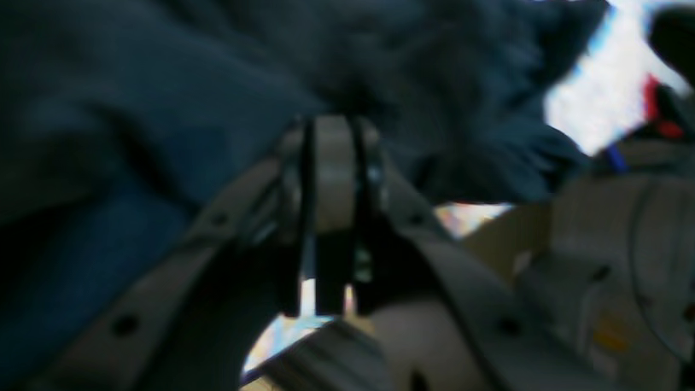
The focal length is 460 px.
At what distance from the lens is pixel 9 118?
0.13 meters

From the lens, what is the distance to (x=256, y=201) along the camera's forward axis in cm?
8.9

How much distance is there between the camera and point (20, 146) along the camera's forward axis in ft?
0.44

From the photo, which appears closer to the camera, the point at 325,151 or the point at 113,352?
the point at 113,352

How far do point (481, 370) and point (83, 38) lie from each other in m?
0.15

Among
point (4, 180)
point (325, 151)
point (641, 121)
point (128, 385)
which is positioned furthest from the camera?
point (641, 121)

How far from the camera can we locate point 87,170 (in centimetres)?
14.6

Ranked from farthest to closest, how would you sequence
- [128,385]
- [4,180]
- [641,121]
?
[641,121], [4,180], [128,385]

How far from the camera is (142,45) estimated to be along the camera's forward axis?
0.519ft

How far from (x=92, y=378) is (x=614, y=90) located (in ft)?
1.91

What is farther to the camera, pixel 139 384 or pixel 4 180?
pixel 4 180

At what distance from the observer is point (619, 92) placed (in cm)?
53.2

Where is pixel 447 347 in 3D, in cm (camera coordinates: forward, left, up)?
(6.8, -1.4, -2.2)

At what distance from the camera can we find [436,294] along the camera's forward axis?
0.235ft

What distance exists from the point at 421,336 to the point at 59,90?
0.441 ft

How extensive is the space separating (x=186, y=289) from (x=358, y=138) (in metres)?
0.05

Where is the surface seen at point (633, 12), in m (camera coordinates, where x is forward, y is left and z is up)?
(0.514, -0.315, 0.202)

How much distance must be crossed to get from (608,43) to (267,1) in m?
0.42

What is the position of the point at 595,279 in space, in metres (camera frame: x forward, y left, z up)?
(2.116, -1.097, -0.371)

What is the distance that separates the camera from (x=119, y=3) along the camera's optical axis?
15.4 cm

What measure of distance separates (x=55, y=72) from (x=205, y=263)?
0.362ft

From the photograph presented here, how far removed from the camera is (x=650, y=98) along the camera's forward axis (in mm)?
606

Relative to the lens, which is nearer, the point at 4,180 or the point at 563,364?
the point at 563,364
